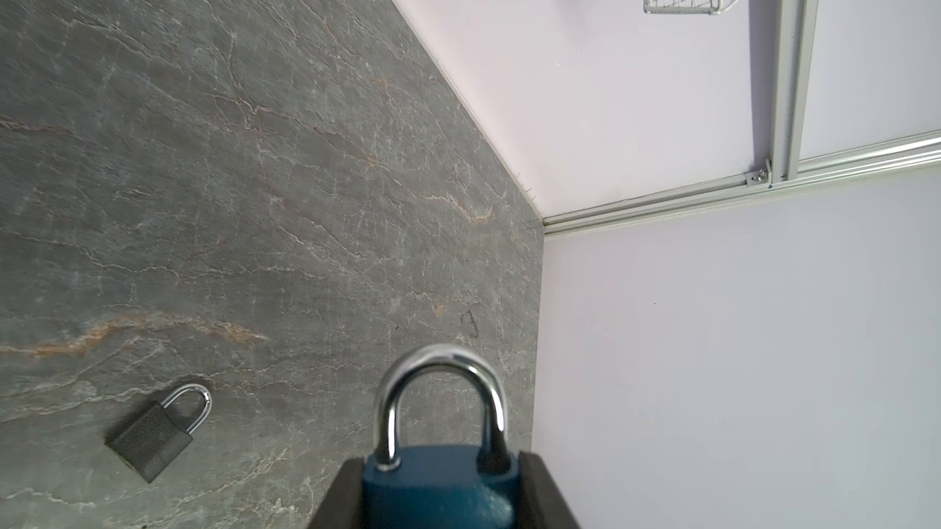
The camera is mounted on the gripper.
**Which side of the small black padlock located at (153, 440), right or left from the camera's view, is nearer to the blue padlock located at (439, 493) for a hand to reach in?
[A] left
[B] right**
[B] right

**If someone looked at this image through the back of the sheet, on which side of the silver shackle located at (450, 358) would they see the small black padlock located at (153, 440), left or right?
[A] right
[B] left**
[A] right

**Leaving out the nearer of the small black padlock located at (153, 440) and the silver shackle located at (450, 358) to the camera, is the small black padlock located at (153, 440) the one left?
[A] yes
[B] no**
[A] yes

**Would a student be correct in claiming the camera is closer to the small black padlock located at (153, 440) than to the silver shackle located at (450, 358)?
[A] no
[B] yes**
[A] no

